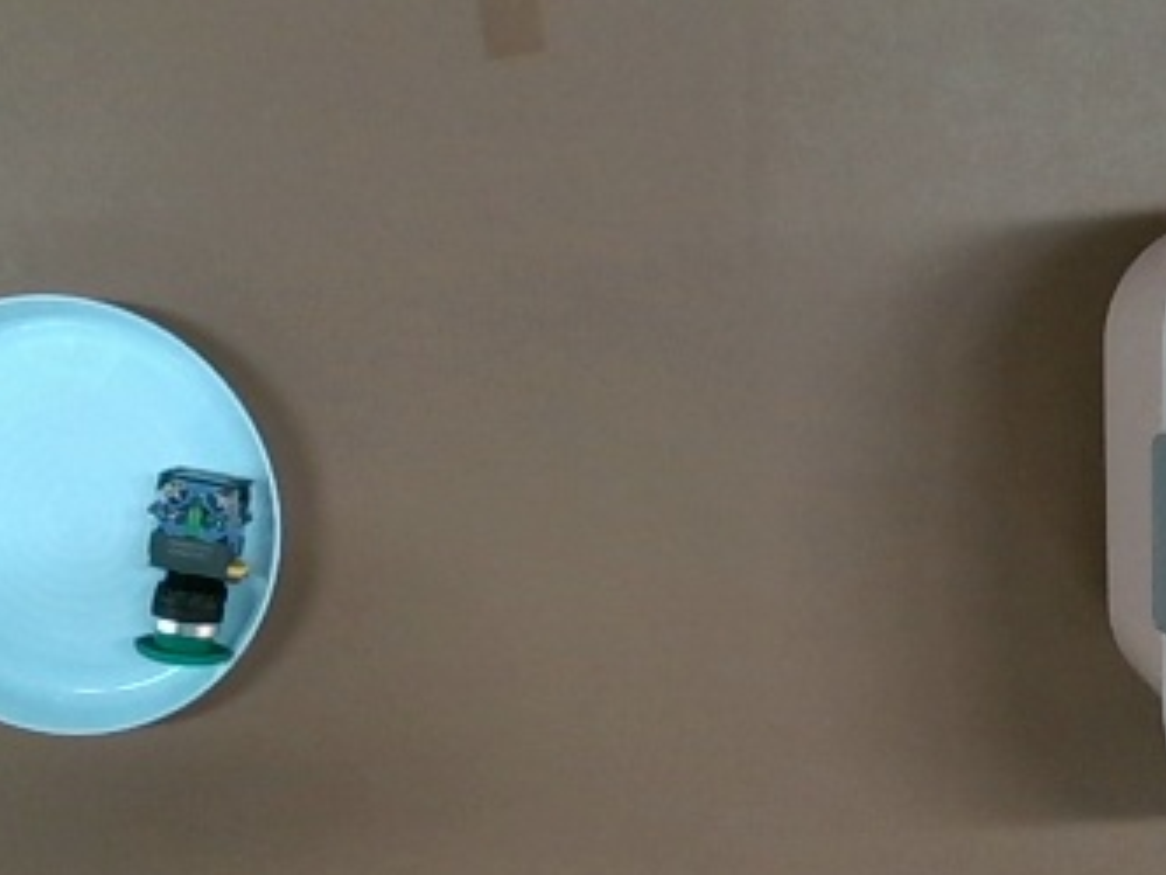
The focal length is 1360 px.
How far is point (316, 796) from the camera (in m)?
0.60
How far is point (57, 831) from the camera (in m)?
0.61
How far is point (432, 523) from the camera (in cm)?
57.5
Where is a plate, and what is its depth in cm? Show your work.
Position in the image: (15, 435)
Edge pixels: (59, 295), (59, 733)
Apparent size = 733 - 295 = 438 px
True size ≈ 18.5 cm
Distance = focal length × true size / apparent size = 1360 × 18.5 / 438 = 57.4 cm
